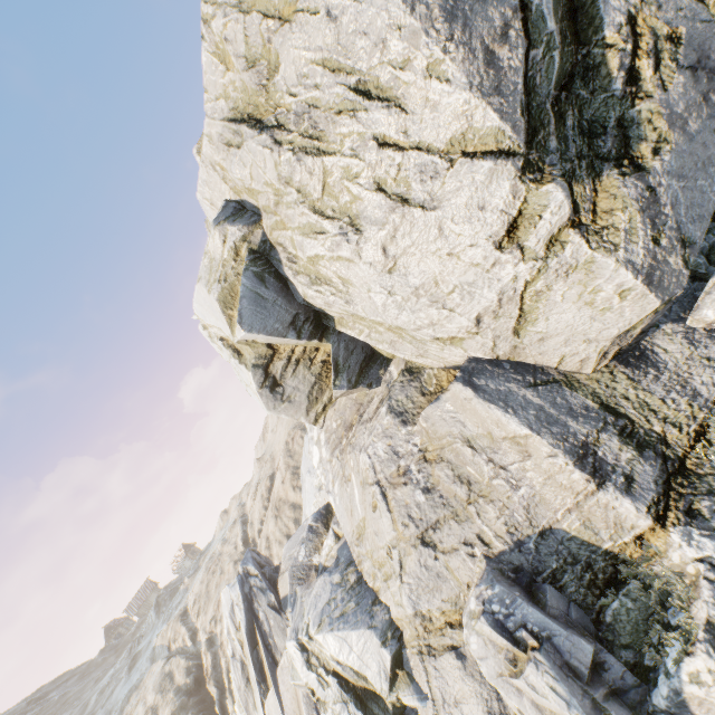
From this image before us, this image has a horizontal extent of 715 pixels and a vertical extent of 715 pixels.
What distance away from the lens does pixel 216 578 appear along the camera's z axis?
37250 millimetres

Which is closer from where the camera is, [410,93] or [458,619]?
[410,93]

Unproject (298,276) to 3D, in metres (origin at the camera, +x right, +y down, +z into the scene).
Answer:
(-2.01, -2.78, 12.26)

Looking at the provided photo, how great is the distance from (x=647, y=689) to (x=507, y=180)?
10440mm

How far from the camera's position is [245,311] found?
12.5m

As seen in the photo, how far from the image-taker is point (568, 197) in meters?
6.61

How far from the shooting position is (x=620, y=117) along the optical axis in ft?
23.3

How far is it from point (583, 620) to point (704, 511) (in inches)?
136

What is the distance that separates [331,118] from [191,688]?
38.7 metres

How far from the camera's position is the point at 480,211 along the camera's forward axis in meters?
7.59

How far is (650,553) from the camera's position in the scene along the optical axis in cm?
743

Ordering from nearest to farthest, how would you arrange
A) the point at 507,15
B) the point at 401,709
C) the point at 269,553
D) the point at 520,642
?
the point at 507,15 < the point at 520,642 < the point at 401,709 < the point at 269,553

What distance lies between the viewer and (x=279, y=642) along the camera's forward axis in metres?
15.9

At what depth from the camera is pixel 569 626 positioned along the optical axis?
7750 millimetres

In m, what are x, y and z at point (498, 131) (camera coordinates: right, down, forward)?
(2.70, -4.32, 6.83)

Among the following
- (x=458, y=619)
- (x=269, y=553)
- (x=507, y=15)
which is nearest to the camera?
(x=507, y=15)

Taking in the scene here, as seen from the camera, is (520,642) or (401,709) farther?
(401,709)

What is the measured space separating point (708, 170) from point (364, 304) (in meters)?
7.99

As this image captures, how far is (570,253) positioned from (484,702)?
1096cm

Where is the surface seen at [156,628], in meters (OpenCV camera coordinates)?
(-28.17, 38.06, 50.22)

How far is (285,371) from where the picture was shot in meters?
15.5

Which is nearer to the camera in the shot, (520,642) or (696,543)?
(696,543)

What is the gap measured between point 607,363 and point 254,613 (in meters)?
18.7
